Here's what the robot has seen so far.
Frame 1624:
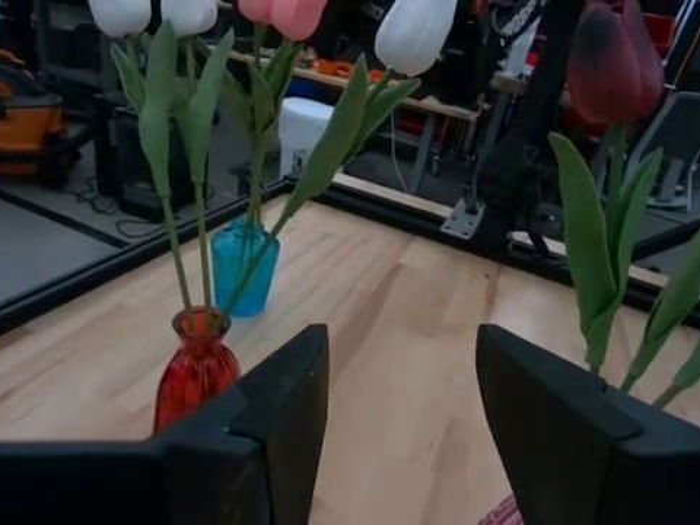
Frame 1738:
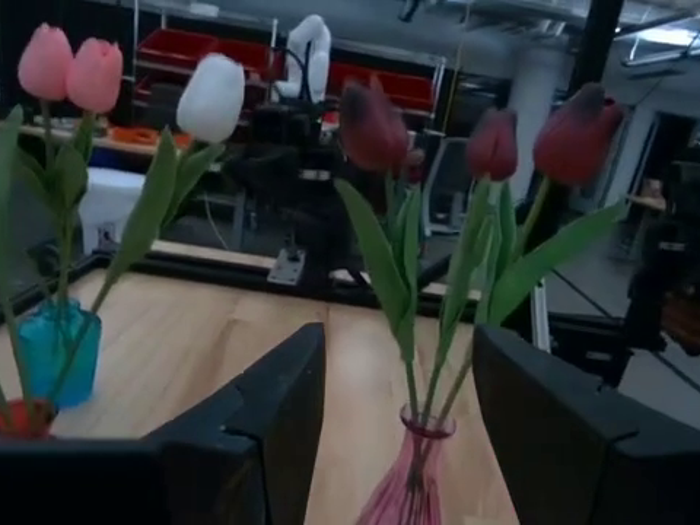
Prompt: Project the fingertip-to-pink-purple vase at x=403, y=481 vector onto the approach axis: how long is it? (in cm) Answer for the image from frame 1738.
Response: 13.9 cm

